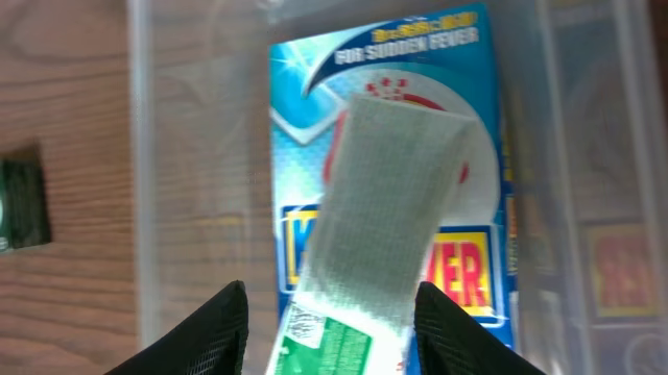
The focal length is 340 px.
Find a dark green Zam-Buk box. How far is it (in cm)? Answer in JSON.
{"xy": [24, 218], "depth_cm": 22.8}
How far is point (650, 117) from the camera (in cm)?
15.2
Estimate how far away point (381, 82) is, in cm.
15.3
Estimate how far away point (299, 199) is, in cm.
15.7
